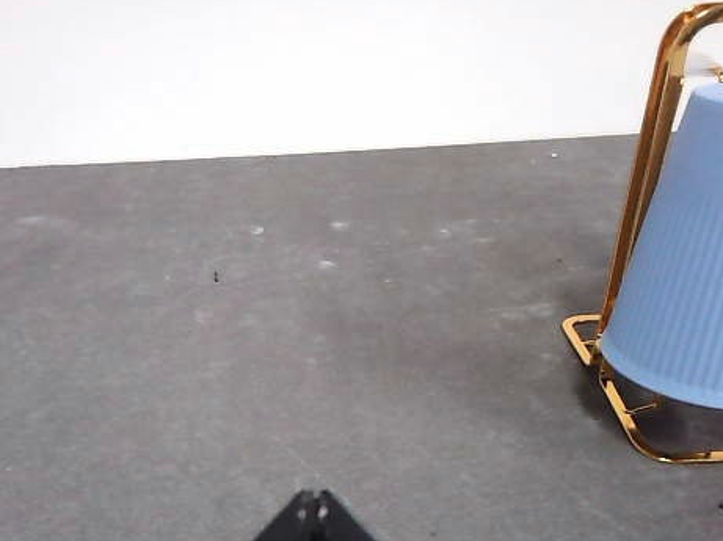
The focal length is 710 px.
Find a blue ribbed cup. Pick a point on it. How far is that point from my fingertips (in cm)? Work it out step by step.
Where the fingertips would meet: pixel (312, 514), depth ≈ 13.3 cm
Blue ribbed cup: pixel (703, 330), depth ≈ 26.6 cm
Forward = object depth - fingertip depth = 26.6 - 13.3 = 13.3 cm
Right of the fingertips ≈ 14.5 cm
Down from the fingertips ≈ -4.2 cm
Total distance = √(forward² + right² + down²) = √(13.3² + 14.5² + (-4.2)²) = 20.1 cm
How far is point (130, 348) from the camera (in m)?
0.408
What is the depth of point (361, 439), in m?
0.333
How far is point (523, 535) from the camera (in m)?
0.279
